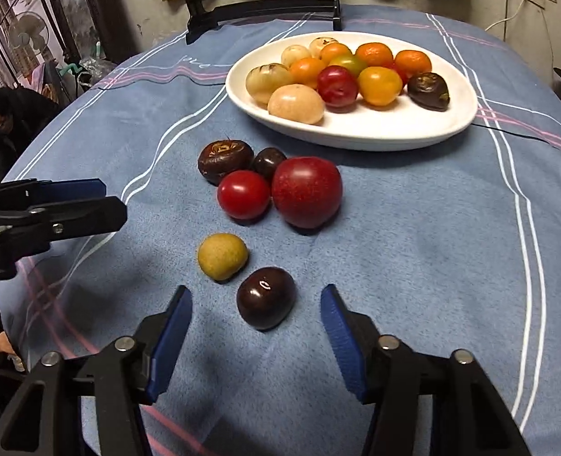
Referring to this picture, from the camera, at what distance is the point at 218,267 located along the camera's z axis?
5.51 inches

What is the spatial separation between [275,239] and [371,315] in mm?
70

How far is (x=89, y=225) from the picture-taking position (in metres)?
0.11

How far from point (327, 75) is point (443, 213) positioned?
5.71 inches

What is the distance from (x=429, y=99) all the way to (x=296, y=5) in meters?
0.45

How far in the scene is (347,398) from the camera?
104 millimetres

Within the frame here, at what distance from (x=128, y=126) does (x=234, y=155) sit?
0.20 meters

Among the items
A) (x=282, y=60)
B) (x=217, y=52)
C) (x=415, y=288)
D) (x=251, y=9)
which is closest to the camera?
(x=415, y=288)

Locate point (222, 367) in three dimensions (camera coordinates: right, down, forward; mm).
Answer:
(-27, 69, 118)

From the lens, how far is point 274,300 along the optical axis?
4.74 inches

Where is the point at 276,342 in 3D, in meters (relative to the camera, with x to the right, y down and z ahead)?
(-0.001, 0.056, 0.125)

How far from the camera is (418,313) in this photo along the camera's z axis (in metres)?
0.12

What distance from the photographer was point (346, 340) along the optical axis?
8.5 centimetres

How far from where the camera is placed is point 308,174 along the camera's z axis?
14.1 cm

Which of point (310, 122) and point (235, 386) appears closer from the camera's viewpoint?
point (235, 386)

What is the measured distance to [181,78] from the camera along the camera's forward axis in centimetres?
31.5

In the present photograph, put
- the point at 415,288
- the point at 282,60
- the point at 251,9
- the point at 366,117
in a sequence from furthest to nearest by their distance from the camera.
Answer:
the point at 251,9
the point at 282,60
the point at 366,117
the point at 415,288

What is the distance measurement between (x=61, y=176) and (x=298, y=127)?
11.53 inches

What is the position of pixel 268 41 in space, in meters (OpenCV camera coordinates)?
(-0.013, -0.319, 0.382)

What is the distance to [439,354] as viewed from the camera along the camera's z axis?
0.11 meters

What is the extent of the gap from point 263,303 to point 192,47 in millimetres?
565

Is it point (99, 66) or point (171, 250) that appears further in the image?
point (99, 66)

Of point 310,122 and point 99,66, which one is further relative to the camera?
point 99,66
